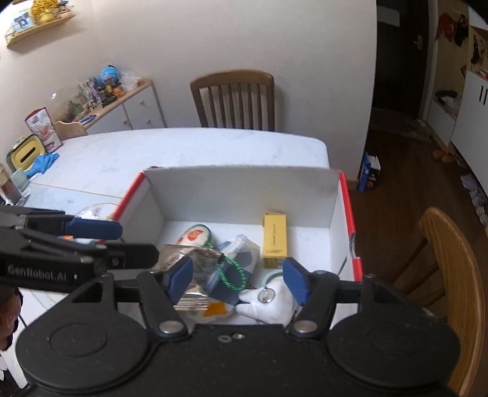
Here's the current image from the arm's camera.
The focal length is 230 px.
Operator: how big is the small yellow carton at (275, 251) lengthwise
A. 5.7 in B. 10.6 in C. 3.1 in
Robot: C
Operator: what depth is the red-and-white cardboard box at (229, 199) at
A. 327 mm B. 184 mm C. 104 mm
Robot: A
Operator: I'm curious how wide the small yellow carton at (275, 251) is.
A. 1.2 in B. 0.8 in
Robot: A
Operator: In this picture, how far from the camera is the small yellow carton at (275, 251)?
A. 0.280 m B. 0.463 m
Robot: A
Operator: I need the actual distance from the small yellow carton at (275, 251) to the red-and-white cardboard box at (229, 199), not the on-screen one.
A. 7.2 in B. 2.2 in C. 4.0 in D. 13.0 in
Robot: C
